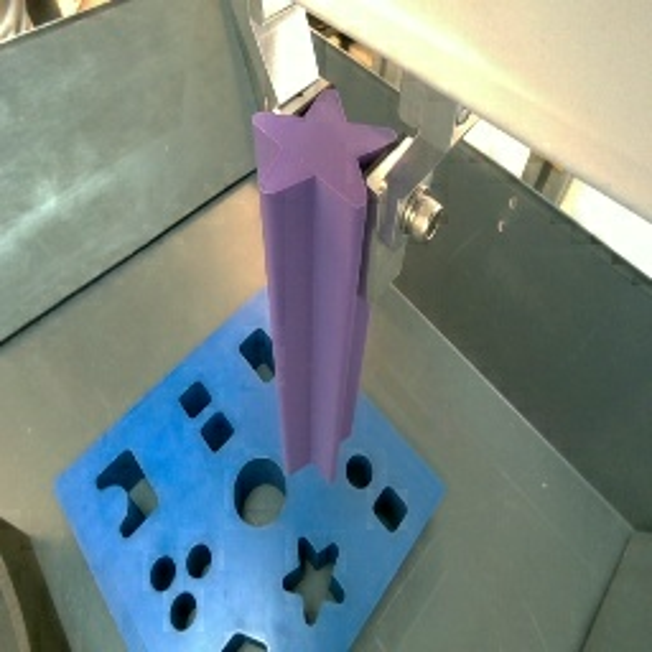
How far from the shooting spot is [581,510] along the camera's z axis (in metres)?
0.369

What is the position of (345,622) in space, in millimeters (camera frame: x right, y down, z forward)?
(19, 157, 278)

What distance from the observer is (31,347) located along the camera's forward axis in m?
0.427

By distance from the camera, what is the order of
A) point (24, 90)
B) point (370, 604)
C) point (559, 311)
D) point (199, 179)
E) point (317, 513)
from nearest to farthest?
point (370, 604)
point (317, 513)
point (559, 311)
point (24, 90)
point (199, 179)

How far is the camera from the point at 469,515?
36.4 cm

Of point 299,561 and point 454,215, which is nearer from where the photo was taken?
point 299,561

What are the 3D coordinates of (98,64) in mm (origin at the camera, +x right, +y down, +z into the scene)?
(-229, -203, 408)

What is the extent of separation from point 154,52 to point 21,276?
0.769ft

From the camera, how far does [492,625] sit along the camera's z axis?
0.324 m

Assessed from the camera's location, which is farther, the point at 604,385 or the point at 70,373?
the point at 70,373

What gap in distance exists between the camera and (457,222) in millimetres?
386

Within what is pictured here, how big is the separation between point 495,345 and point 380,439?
0.507 feet

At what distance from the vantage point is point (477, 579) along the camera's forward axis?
0.340 meters

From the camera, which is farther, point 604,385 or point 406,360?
point 406,360

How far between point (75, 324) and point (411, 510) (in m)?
0.385

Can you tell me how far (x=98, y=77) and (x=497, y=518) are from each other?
0.516 meters

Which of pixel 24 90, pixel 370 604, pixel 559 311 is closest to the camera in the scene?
pixel 370 604

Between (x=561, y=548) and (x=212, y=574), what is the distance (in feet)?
0.993

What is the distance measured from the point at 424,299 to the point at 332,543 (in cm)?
24.2

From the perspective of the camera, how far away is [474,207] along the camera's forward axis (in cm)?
36.5

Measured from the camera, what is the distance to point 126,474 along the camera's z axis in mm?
344

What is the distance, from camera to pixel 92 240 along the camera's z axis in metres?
0.463

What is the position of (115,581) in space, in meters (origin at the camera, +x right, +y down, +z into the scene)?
(-0.146, 0.139, 0.284)
